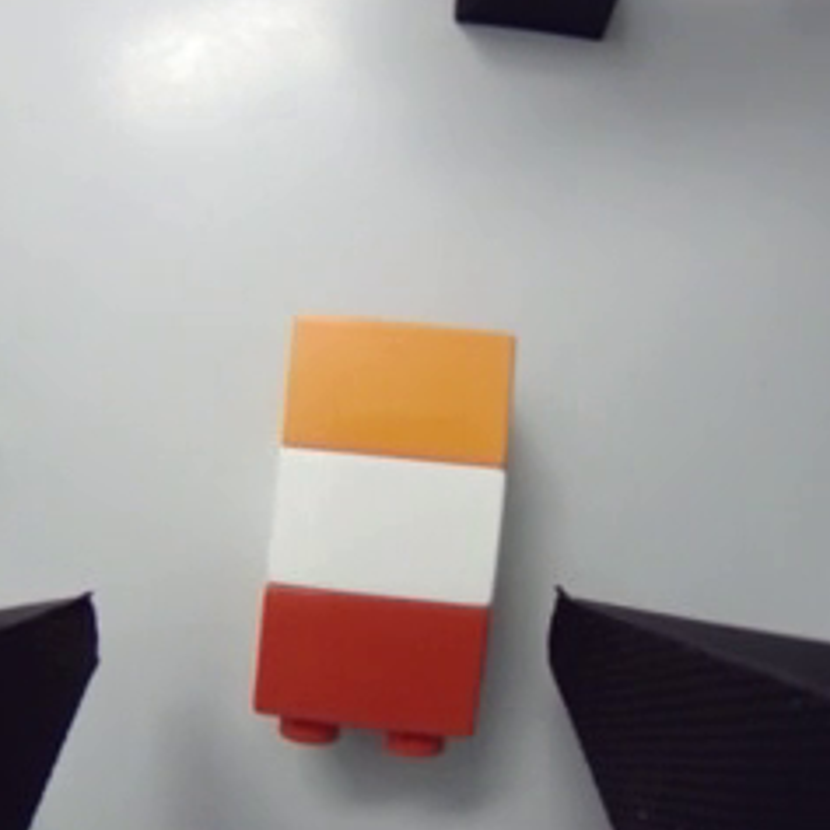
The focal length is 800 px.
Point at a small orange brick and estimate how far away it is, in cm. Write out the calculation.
Location: (397, 386)
Edge pixels: (290, 380), (510, 400)
Apparent span = √((510 - 290)² + (400 - 380)²) = 221 px
True span ≈ 3.1 cm
Depth = focal length × true span / apparent span = 800 × 3.1 / 221 = 11.2 cm
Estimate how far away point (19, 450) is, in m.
0.147
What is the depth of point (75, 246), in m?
0.151
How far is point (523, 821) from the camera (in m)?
0.129
